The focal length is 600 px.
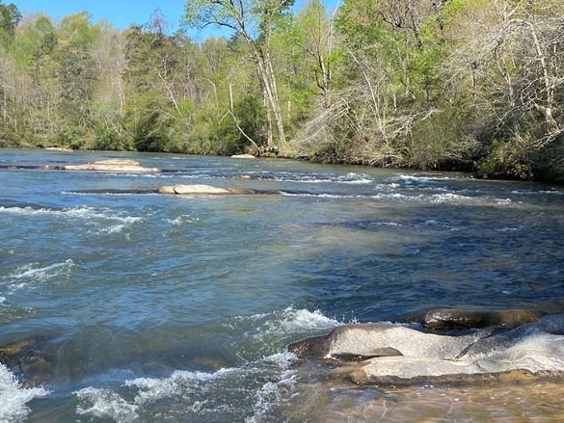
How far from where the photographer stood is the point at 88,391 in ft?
18.7

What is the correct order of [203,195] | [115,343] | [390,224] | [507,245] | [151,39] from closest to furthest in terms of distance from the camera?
[115,343] < [507,245] < [390,224] < [203,195] < [151,39]

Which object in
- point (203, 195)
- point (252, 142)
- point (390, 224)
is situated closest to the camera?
point (390, 224)

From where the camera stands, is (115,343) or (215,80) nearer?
(115,343)

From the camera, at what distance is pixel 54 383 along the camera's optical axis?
595 cm

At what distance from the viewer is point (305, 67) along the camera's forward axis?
151ft

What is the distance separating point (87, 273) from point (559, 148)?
622 inches

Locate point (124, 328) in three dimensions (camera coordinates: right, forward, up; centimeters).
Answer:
(-200, 749, -148)

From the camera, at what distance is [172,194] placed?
66.6ft

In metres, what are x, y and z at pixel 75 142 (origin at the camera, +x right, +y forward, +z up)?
(-22.15, 64.60, 7.39)

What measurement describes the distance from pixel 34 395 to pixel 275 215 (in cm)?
1117

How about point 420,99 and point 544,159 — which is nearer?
point 544,159

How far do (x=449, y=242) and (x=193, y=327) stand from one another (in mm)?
7109

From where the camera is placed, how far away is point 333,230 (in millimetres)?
14224

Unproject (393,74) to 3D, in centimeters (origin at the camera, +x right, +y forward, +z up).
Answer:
(616, 3445, 753)

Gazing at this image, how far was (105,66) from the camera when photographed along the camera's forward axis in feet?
240

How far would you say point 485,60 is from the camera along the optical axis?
22.8 meters

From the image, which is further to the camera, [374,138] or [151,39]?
[151,39]

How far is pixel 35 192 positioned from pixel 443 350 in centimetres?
1718

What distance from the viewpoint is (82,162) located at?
115 ft

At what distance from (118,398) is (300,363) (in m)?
1.94

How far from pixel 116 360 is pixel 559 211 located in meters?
13.9

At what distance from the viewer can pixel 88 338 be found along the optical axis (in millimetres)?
7085
